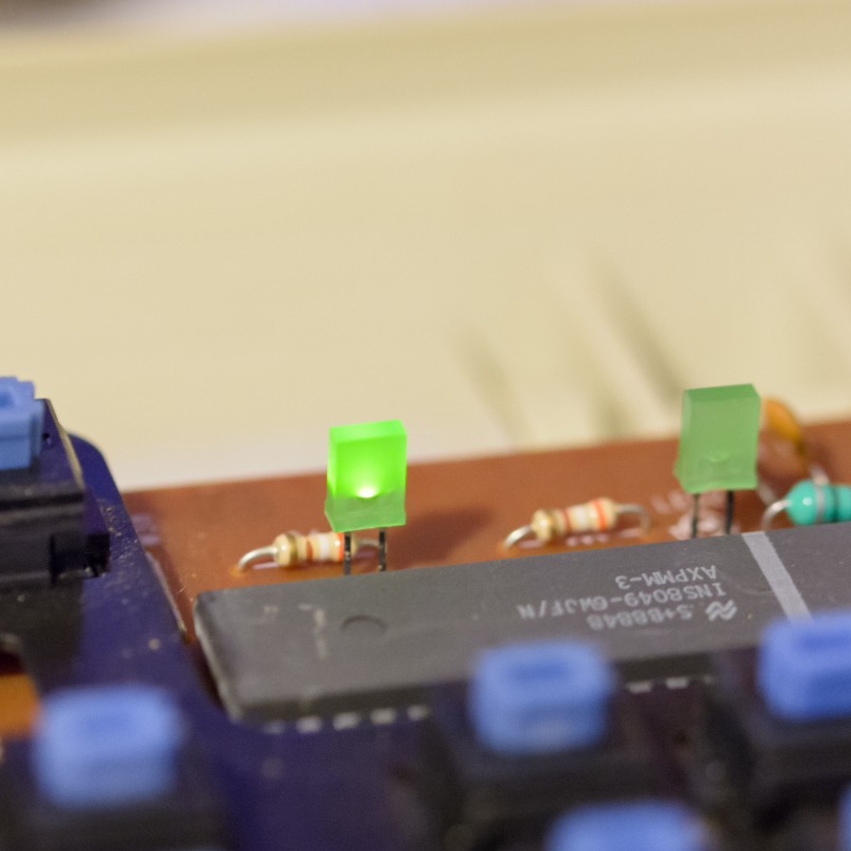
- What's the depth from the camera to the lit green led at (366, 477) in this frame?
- Roughly 23.5 cm.
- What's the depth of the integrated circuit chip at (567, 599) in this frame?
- Roughly 22.7 cm.
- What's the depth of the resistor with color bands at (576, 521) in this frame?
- Roughly 24.8 cm.
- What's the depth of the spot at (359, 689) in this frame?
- Roughly 21.7 cm.
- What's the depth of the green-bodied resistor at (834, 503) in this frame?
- Roughly 24.7 cm.
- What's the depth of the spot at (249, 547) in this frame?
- Roughly 24.5 cm.
